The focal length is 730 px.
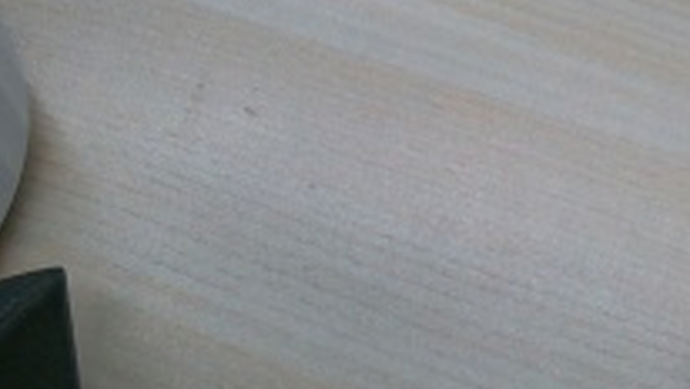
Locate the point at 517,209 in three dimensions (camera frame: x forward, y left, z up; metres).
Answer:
(0.114, -0.027, -0.002)

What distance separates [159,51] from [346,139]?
0.038 meters

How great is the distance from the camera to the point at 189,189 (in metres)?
0.118

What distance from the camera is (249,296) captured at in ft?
0.355

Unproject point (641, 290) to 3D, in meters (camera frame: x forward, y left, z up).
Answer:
(0.107, -0.044, -0.014)

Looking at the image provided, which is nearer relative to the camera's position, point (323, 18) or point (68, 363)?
point (68, 363)

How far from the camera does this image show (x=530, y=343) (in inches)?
4.07

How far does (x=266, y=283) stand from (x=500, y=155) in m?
0.043

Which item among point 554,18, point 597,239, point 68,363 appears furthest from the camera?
point 554,18

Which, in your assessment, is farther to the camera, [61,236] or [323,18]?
[323,18]

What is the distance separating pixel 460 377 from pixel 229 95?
0.061 m

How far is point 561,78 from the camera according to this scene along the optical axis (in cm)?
12.7

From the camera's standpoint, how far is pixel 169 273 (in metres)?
0.110

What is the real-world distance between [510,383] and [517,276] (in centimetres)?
1.7

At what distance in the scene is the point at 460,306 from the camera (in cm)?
10.6

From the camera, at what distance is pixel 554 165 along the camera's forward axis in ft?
0.387

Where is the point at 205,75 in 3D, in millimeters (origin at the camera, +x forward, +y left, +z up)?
(129, 24, 21)

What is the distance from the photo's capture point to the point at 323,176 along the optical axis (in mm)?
118

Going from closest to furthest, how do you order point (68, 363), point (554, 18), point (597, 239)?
point (68, 363), point (597, 239), point (554, 18)

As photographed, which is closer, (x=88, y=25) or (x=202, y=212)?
(x=202, y=212)

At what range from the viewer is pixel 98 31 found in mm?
135

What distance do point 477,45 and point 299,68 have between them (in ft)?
0.104
